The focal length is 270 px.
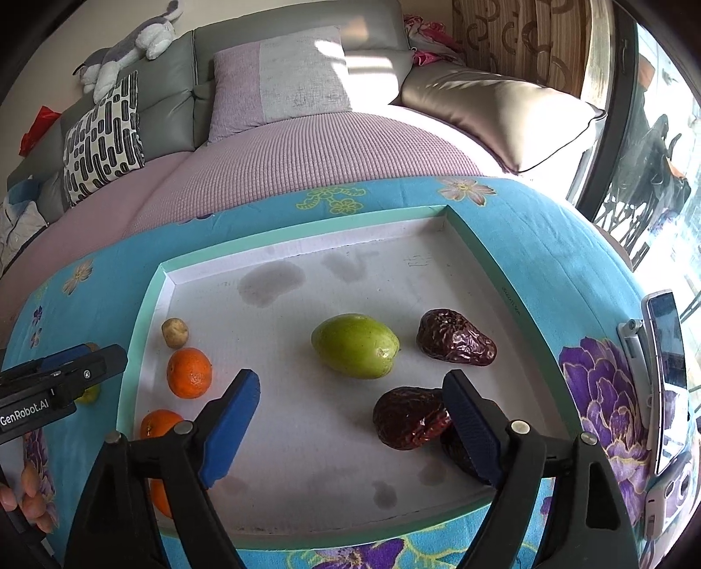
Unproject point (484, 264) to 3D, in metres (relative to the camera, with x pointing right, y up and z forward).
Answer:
(0.111, 0.030, 0.199)

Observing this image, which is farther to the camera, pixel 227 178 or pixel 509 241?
pixel 227 178

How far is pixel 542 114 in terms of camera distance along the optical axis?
0.311 metres

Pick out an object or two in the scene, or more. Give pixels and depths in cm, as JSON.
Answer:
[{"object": "wrinkled date", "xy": [410, 418], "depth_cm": 11.8}, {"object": "green fruit", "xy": [356, 345], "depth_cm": 14.5}]

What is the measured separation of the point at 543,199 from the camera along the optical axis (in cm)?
29.2

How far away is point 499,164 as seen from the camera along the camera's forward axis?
1.274ft

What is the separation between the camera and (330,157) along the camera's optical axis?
37.4 centimetres

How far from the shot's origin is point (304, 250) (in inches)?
9.52

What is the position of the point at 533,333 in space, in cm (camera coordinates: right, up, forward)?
(12.5, -2.2, 15.1)

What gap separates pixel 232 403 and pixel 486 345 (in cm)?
14.8

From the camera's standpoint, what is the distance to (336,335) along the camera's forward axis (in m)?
0.151

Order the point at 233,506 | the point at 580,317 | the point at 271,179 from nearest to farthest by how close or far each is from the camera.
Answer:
the point at 233,506, the point at 580,317, the point at 271,179

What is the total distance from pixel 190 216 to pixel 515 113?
0.597m

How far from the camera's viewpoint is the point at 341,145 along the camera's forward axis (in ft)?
1.298

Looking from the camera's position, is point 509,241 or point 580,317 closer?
point 580,317

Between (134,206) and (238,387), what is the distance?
0.632 metres

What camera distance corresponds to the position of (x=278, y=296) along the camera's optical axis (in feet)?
0.703

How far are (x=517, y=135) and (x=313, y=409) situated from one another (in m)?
0.525
